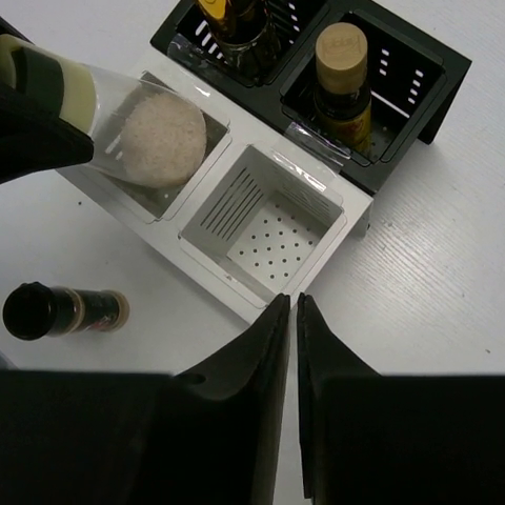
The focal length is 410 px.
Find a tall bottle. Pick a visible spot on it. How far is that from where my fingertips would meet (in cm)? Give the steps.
Where the fingertips would meet: at (294, 304), depth ~ 14.9 cm
Tall bottle: at (242, 26), depth ~ 25.0 cm
Forward = object depth - fingertip depth = 25.0 - 14.9 = 10.1 cm
Right of the fingertips ~ -3.6 cm
Down from the fingertips ~ -15.9 cm
Straight-line distance = sqrt(forward**2 + right**2 + down**2) = sqrt(10.1**2 + (-3.6)**2 + (-15.9)**2) = 19.2 cm
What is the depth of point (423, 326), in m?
0.366
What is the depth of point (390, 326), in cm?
36.9
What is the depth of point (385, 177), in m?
0.255
